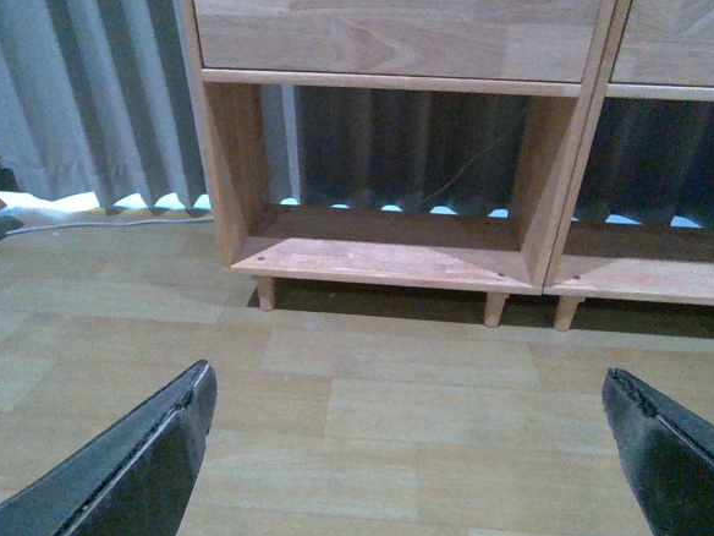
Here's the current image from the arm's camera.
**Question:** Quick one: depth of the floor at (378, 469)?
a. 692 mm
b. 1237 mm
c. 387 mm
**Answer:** a. 692 mm

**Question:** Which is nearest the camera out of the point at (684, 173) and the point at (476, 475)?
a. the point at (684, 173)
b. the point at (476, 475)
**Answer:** b. the point at (476, 475)

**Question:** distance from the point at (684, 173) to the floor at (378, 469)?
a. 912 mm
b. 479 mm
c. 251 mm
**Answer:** a. 912 mm

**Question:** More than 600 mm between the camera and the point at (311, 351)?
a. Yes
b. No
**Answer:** a. Yes

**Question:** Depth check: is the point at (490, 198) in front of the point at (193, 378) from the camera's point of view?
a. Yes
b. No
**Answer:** b. No

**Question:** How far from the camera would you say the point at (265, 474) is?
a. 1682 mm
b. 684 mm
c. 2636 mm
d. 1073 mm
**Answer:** b. 684 mm

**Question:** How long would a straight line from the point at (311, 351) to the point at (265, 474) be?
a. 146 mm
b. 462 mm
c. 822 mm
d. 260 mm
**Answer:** d. 260 mm

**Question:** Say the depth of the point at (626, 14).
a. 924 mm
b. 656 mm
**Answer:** b. 656 mm

